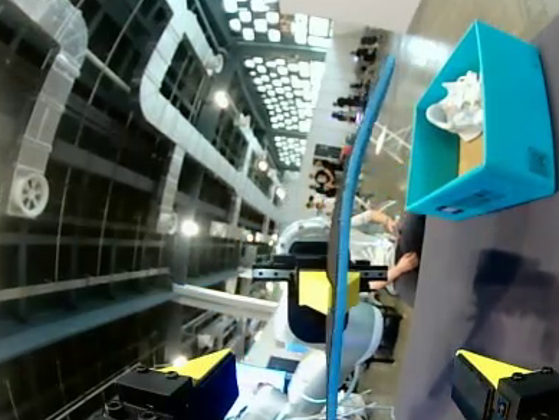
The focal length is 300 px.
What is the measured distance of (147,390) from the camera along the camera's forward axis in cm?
6.6

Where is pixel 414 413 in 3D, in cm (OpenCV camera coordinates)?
(35.4, 57.0, 64.4)

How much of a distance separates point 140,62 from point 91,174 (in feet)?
7.069

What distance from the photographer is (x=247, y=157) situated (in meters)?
8.100

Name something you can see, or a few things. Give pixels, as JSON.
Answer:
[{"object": "insole", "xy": [347, 238]}]

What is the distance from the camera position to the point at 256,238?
7928mm

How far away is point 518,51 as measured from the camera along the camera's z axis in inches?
13.85

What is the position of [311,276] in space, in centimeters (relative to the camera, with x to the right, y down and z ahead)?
(2.3, 4.9, 21.9)

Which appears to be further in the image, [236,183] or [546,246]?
[236,183]

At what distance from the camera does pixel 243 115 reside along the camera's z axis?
7.954 metres

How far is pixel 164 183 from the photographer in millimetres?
6168

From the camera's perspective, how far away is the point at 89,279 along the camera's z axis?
4485mm

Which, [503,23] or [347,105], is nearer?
[503,23]

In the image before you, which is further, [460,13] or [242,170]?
[242,170]

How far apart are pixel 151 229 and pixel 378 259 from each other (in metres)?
5.353

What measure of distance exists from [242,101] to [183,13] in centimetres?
328.4

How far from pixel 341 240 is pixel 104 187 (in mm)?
5447

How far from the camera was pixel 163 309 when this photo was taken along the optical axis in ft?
20.737
